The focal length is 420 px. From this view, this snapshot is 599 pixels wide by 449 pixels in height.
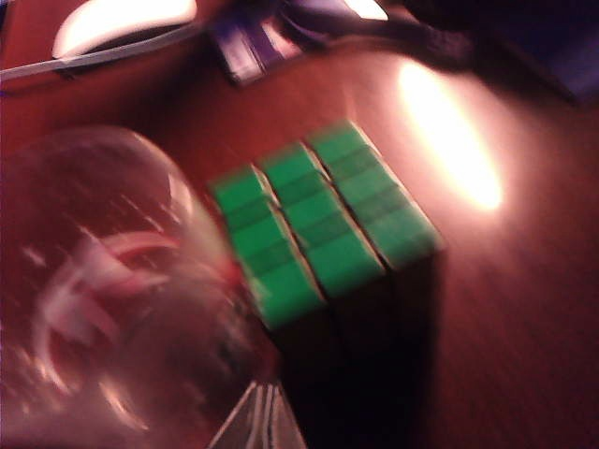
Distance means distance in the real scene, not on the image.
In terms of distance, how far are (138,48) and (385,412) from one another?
0.30 metres

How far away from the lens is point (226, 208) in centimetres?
14.0

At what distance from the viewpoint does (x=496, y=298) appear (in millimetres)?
165

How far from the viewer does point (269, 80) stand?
269 millimetres

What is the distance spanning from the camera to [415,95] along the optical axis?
234mm

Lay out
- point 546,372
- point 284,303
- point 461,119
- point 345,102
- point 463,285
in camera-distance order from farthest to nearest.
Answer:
point 345,102 → point 461,119 → point 463,285 → point 546,372 → point 284,303

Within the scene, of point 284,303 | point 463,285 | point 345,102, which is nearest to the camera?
point 284,303

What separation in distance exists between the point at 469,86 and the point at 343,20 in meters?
0.09

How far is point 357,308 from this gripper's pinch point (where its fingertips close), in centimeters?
4.2

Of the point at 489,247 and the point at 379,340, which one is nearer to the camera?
the point at 379,340

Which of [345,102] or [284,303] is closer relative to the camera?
[284,303]

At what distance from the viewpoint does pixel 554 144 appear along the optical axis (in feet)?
0.65

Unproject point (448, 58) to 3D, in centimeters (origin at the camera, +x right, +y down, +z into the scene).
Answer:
(8.1, -9.3, 24.1)

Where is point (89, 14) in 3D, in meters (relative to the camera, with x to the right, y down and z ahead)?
(-0.172, -0.166, 0.340)

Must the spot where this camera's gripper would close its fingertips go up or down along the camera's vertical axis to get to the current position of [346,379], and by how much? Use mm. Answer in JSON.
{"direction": "down", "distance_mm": 22}

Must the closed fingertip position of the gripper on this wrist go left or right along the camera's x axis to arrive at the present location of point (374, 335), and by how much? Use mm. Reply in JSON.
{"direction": "right", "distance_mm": 33}

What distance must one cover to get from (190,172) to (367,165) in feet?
0.44

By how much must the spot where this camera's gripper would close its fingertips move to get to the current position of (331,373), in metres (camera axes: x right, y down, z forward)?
(0.019, 0.020, 0.066)

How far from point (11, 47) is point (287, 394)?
39.3 centimetres

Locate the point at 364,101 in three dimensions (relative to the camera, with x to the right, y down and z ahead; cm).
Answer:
(3.4, -6.9, 24.0)

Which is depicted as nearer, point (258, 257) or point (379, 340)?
point (258, 257)

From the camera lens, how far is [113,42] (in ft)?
1.04

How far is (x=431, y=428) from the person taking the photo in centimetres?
14.7

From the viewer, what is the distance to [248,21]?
301 mm

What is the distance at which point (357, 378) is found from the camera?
161 mm

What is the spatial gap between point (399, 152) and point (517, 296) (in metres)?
0.09

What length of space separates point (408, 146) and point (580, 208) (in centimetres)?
8.0
